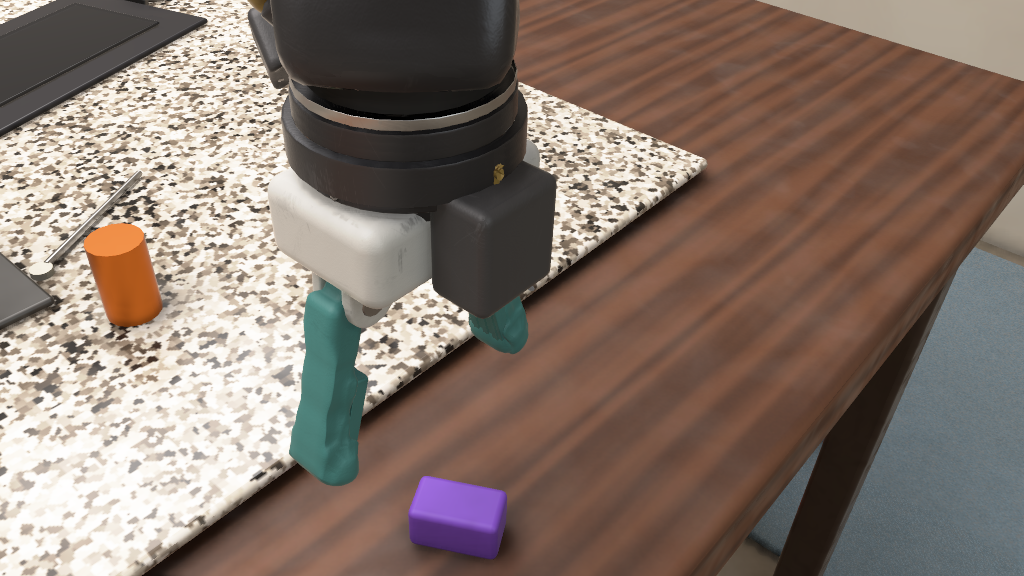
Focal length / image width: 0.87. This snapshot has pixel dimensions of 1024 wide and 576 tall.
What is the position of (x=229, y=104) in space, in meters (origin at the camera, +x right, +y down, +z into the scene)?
(-0.205, -0.133, 0.647)

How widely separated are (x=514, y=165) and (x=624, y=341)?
9.76 inches

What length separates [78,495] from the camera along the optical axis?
0.373 meters

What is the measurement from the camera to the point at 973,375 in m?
1.530

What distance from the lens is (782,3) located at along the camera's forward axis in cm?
192.6

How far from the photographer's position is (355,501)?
0.392 m

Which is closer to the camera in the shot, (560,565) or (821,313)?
(560,565)

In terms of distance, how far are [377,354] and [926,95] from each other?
0.531 m

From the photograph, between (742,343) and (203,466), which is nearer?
(203,466)

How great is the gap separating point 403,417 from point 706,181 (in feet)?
0.960

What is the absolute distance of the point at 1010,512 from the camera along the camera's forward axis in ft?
4.279

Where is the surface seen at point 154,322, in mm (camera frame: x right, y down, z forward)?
(-185, 18, 460)

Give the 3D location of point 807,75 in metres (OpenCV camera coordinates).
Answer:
(0.249, -0.179, 0.751)

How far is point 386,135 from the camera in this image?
0.224m

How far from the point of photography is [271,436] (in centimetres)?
40.2

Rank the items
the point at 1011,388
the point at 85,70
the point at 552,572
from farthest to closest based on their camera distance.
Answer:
the point at 1011,388
the point at 85,70
the point at 552,572

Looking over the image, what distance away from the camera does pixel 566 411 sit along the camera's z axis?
1.440ft

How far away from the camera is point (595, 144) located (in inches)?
24.42

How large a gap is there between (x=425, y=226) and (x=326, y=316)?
42 mm

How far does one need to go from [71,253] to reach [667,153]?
38.0 cm

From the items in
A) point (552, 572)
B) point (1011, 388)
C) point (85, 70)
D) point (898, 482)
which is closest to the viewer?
point (552, 572)

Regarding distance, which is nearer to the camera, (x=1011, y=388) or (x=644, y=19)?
(x=644, y=19)

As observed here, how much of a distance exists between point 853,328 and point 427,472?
0.253m
